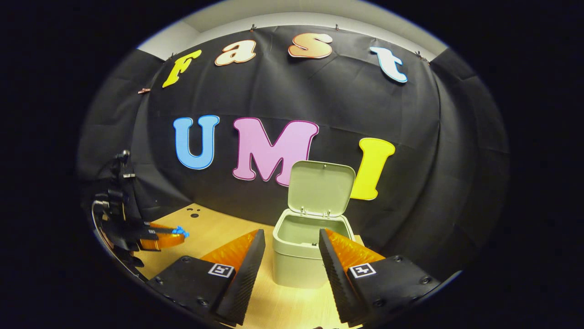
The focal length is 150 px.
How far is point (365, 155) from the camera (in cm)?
50.0
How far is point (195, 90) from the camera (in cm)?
49.7
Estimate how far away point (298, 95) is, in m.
0.48
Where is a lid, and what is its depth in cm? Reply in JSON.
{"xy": [321, 179], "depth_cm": 41.1}
